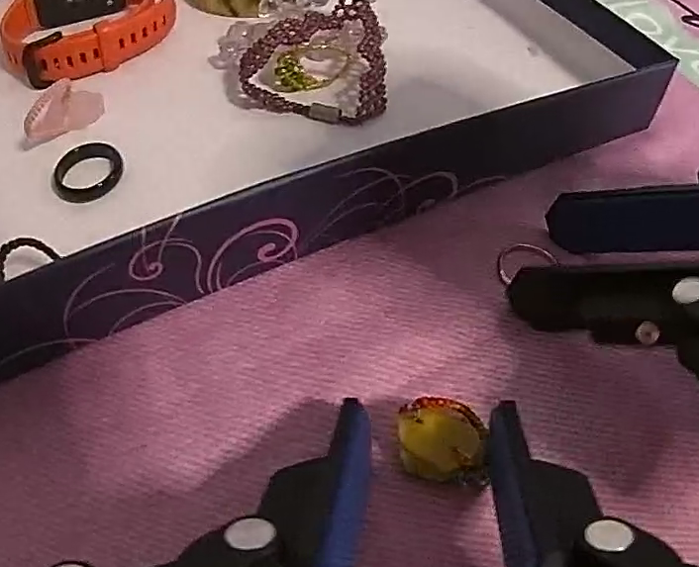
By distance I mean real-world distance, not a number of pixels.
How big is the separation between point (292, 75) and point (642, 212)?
12.1cm

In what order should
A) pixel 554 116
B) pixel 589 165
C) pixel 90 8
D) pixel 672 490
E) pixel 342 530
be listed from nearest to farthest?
1. pixel 342 530
2. pixel 672 490
3. pixel 554 116
4. pixel 589 165
5. pixel 90 8

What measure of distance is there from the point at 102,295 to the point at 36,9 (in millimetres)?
165

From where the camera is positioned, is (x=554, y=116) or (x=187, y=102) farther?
(x=187, y=102)

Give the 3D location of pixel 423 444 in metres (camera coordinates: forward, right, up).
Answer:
(0.119, 0.014, -0.032)

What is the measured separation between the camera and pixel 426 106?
20.0cm

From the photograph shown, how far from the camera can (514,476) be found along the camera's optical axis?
0.09 m

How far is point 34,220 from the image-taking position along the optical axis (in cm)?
15.9

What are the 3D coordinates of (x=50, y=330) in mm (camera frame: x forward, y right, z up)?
(126, -68, -11)

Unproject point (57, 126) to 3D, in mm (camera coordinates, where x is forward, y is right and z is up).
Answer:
(177, -96, 50)

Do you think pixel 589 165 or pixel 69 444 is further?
pixel 589 165

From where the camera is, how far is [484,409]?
0.440 ft

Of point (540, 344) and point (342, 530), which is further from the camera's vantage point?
point (540, 344)

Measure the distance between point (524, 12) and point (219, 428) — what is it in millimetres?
210

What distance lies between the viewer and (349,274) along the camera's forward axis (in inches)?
6.15

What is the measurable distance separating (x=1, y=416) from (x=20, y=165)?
0.09 meters

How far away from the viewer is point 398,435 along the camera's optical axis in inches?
4.85

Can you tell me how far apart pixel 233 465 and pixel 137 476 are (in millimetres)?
21

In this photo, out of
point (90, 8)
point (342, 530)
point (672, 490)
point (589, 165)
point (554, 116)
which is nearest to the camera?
point (342, 530)

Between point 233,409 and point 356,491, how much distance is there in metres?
0.04

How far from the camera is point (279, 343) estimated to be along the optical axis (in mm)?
143

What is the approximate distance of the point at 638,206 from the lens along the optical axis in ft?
0.47

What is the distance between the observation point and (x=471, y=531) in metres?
0.12
